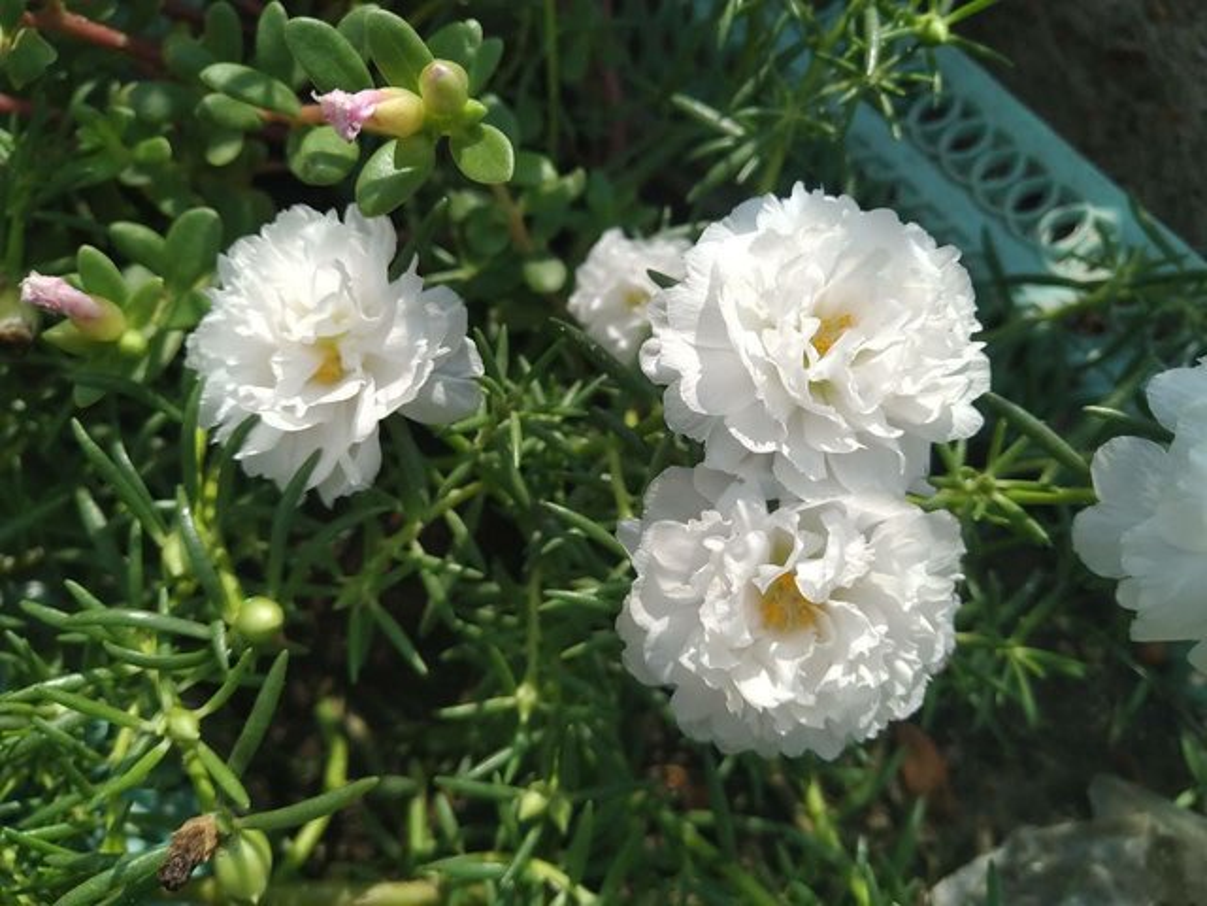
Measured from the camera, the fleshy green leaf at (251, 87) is 0.31 m away.
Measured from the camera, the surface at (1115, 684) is 0.38 m away.
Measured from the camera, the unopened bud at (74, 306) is 0.30 m away.
